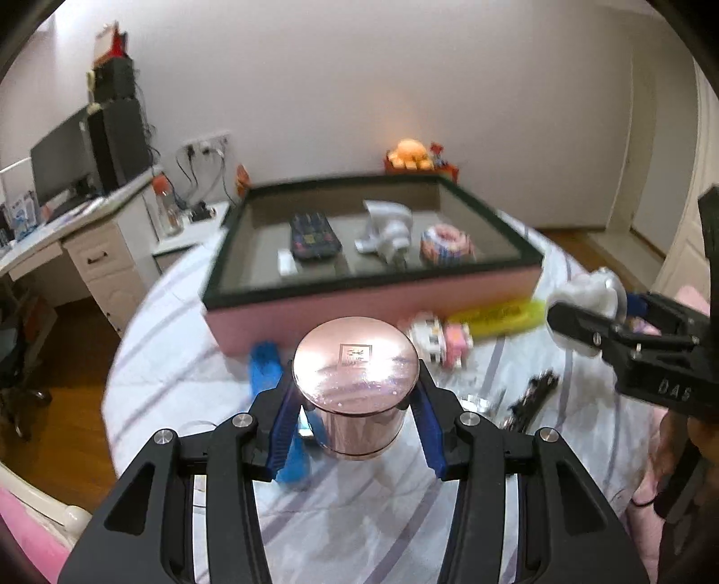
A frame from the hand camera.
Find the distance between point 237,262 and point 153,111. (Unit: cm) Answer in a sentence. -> The real-world distance between point 237,262 and point 153,111 is approximately 127.1 cm.
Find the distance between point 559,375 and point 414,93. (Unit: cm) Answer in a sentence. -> The real-world distance between point 559,375 and point 414,93 is approximately 139.6 cm.
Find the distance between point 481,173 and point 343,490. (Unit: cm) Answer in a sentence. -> The real-world distance between point 481,173 and point 343,490 is approximately 175.0 cm.
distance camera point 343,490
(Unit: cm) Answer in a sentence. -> Point 343,490 sits 12.4 cm from the camera.
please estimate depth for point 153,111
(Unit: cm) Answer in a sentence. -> Measured from the camera, point 153,111 is 79.8 cm away.
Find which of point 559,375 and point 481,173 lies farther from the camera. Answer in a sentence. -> Out of point 559,375 and point 481,173, the one further from the camera is point 481,173.
